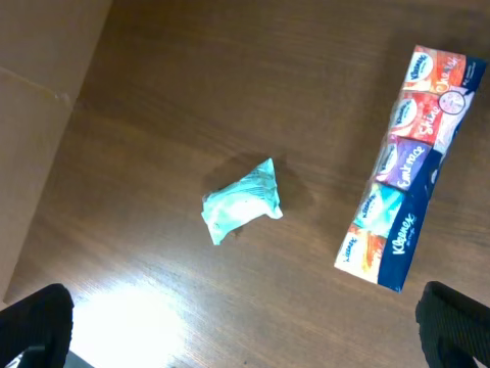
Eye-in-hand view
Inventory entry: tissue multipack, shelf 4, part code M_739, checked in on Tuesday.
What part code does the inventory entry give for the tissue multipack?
M_739
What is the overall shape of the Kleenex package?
It is a long, narrow rectangle.
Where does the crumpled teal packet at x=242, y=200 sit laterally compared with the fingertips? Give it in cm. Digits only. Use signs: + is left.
2.0
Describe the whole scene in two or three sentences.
A dark wooden surface is seen from above, with a small crumpled pale teal item near the middle and a multicoloured Kleenex package to its right. A brown, cardboard-like surface is at the upper left, and bright light reflects off the wood at the lower left. Two dark gripper tips show at the bottom corners.
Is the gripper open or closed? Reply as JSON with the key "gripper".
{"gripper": "open"}
